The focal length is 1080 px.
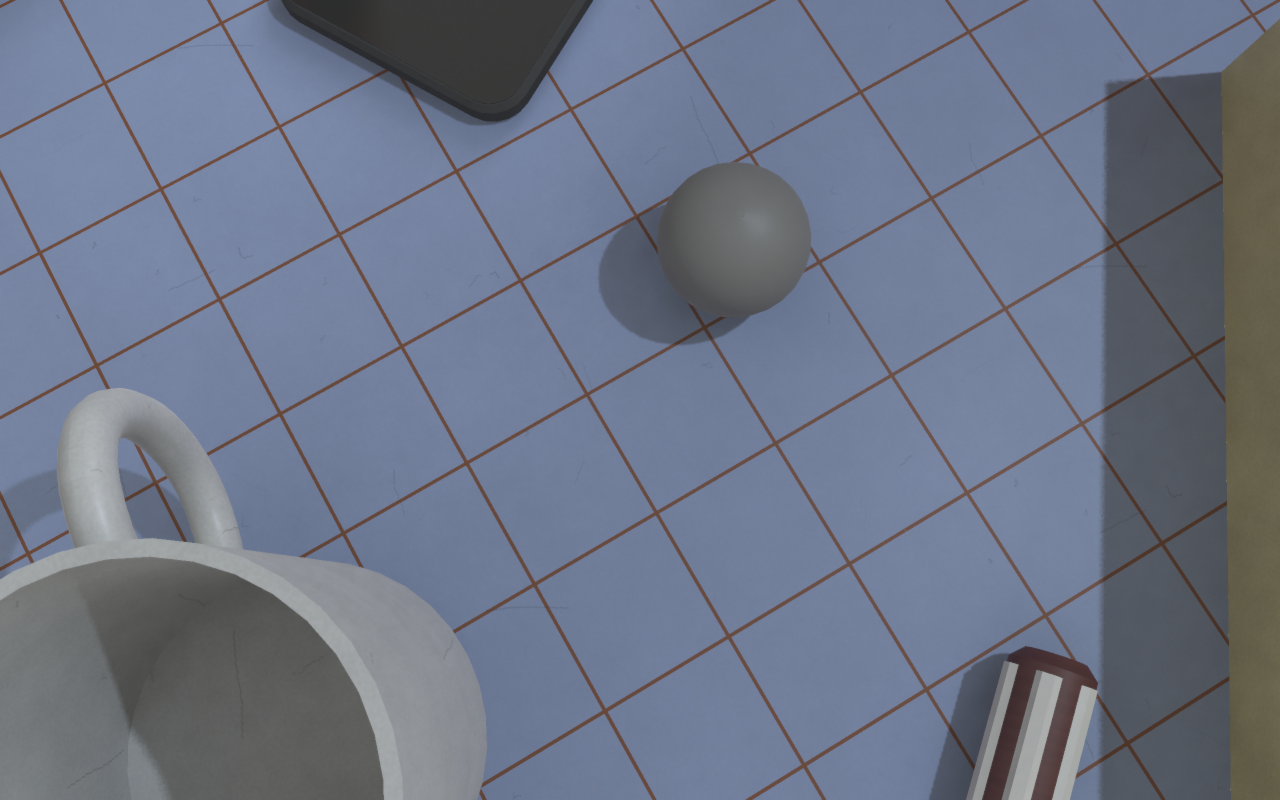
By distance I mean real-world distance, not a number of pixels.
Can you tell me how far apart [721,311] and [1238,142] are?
0.146 m

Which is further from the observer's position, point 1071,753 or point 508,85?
point 508,85

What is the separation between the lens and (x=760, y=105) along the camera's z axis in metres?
0.293

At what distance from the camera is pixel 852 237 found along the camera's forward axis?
0.937ft

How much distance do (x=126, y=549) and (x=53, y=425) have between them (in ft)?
0.396

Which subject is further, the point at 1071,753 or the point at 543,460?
the point at 543,460

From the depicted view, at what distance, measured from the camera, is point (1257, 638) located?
0.254 metres

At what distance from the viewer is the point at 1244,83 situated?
0.282m

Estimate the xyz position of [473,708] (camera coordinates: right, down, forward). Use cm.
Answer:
(-3.8, 7.1, 24.8)

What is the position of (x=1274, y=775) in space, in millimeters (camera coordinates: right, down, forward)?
(143, 84, 243)

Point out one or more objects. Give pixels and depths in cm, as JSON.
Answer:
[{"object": "ball", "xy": [734, 239], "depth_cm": 24.7}]

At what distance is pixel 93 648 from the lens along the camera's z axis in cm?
22.5

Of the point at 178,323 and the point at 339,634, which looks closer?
the point at 339,634

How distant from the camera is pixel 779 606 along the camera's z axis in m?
0.268

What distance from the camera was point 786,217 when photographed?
251 millimetres

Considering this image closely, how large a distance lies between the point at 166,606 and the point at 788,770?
0.490ft

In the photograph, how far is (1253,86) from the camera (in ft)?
0.910

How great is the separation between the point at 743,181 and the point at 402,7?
110 millimetres
